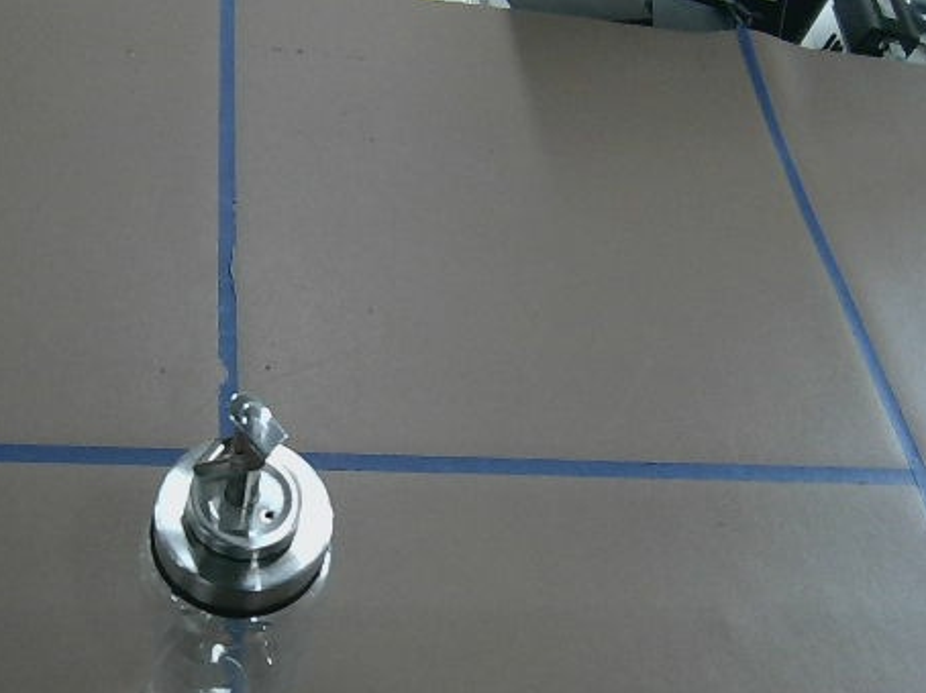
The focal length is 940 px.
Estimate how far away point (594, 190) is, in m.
0.62
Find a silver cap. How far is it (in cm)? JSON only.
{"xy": [245, 514], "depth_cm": 26.3}
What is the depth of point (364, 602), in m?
0.44
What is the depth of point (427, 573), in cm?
45.6
